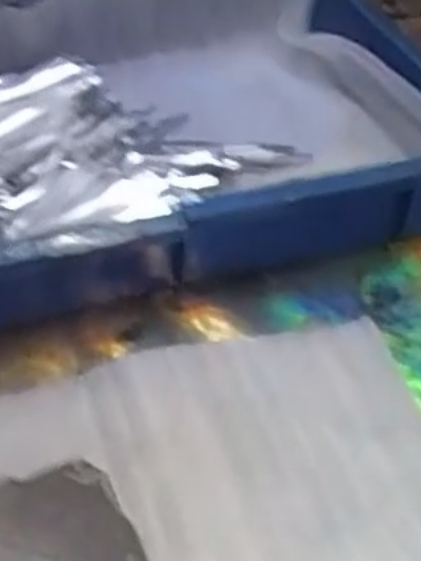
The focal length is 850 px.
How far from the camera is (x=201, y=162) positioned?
57.0 centimetres

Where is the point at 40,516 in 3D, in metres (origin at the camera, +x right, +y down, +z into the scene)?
(-0.072, 0.100, 0.358)

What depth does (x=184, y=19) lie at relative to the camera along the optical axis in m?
0.697

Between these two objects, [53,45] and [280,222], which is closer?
[280,222]

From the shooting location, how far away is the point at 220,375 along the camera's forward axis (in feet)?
1.550

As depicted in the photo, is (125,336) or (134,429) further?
(125,336)

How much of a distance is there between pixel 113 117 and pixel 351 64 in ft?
0.644

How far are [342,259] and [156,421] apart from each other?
0.183 metres

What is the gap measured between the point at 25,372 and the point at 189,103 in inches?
11.41

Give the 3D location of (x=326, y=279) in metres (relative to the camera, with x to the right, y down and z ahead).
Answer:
(0.073, -0.001, 0.548)

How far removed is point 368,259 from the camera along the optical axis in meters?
0.562

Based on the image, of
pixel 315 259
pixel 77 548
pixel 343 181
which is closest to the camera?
pixel 77 548

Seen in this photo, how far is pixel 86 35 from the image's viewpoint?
67.0 centimetres

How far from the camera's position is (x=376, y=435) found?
18.00 inches

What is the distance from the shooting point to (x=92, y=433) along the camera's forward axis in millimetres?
448

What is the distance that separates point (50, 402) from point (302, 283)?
182 millimetres

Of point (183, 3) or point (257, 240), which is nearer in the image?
point (257, 240)

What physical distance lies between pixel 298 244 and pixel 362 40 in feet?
0.750

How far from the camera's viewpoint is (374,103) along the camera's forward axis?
640 mm

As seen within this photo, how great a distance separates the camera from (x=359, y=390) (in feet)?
1.561

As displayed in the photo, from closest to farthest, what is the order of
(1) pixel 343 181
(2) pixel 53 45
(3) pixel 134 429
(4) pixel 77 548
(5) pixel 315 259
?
(4) pixel 77 548 → (3) pixel 134 429 → (1) pixel 343 181 → (5) pixel 315 259 → (2) pixel 53 45

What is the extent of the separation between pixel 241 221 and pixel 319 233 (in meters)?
0.060

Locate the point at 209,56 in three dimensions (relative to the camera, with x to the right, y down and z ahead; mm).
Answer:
(-1, -192, 718)
